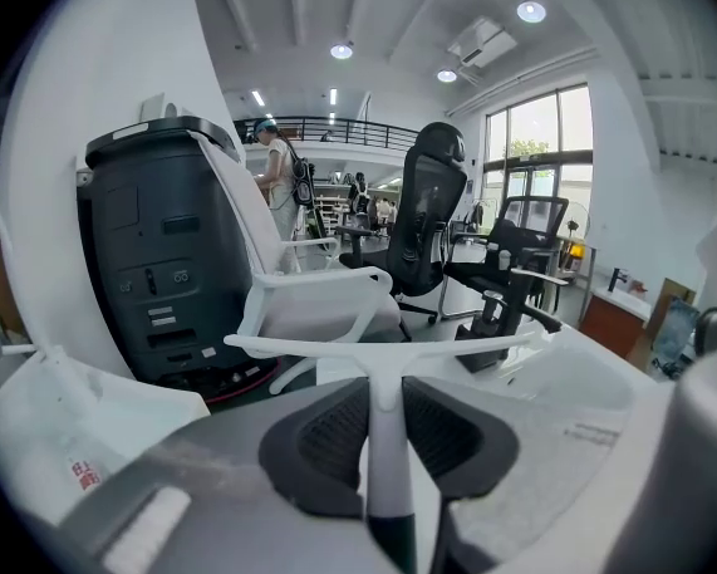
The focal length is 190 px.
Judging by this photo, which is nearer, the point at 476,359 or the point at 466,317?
the point at 476,359

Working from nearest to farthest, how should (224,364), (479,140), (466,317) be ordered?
1. (224,364)
2. (466,317)
3. (479,140)

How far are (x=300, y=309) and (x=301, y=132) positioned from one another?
6.107 m

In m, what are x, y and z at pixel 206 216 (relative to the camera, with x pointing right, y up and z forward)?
(-0.478, 0.213, 0.492)

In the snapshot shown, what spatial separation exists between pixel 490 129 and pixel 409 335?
6140mm

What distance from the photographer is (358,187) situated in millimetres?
3452

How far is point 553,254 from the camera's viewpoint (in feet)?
2.314

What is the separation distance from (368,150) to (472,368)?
5809mm

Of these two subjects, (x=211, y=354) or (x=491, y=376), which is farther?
(x=211, y=354)

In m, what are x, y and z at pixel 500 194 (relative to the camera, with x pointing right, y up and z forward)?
(3.553, 2.366, 3.706)

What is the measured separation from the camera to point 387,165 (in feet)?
15.805

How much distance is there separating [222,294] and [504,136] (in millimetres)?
6230

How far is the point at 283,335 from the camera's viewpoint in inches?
18.44

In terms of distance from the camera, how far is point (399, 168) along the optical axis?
4929 mm

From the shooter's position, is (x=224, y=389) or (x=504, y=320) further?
(x=224, y=389)

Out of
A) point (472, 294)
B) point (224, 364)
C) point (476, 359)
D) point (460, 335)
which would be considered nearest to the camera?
point (476, 359)

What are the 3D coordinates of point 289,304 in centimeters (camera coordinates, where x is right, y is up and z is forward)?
(-19.9, -5.1, 53.5)

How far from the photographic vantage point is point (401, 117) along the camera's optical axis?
4.265 meters

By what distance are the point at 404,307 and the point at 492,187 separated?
16.196 ft

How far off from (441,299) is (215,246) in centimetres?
123.0

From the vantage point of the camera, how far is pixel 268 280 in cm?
37.2

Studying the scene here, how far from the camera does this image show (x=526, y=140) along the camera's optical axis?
2.686 metres

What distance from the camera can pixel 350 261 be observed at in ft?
3.363
